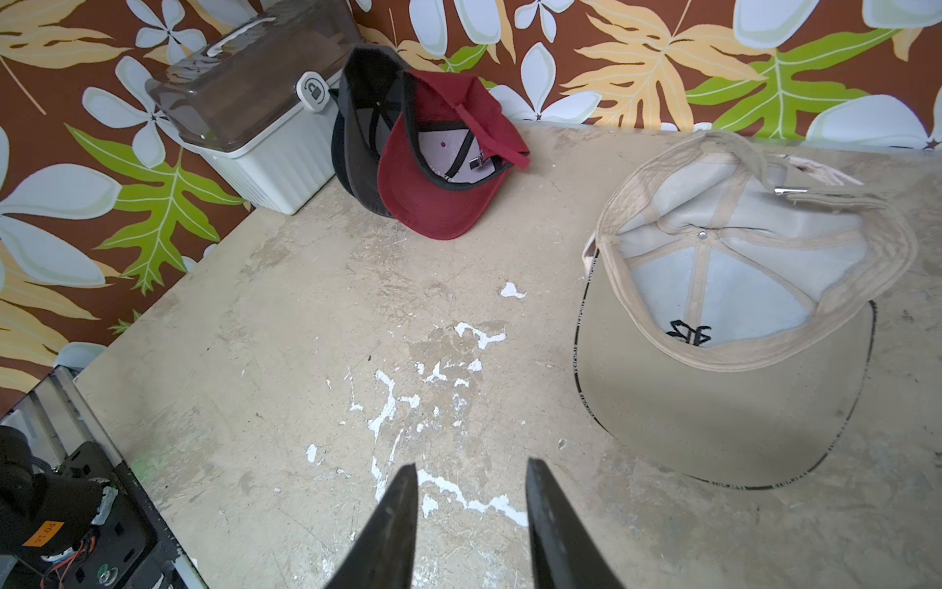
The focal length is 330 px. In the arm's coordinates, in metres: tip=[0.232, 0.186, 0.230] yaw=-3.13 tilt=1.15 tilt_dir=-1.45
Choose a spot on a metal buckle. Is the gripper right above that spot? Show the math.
Metal buckle: at (789, 191)
Spot straight below the gripper: (534, 543)
Error right in the picture ≈ 0.244 m
Error up in the picture ≈ 0.217 m
Picture right, in the arm's axes = (cos(yaw), sin(yaw)) = (cos(-3.13), sin(-3.13)) = (-1.000, -0.012)
Picture up, in the arm's axes = (-sin(yaw), cos(yaw)) = (0.012, -1.000)
Move = error right · picture right + error up · picture up = 0.244 · (-1.000, -0.012) + 0.217 · (0.012, -1.000) = (-0.241, -0.220) m
Goal = tip + move = (0.232, 0.186) + (-0.241, -0.220) = (-0.009, -0.034) m
Distance to move = √((-0.241)² + (-0.220)²) = 0.326 m
Lined up (within 0.02 m)? 0.326 ≥ 0.02, so no
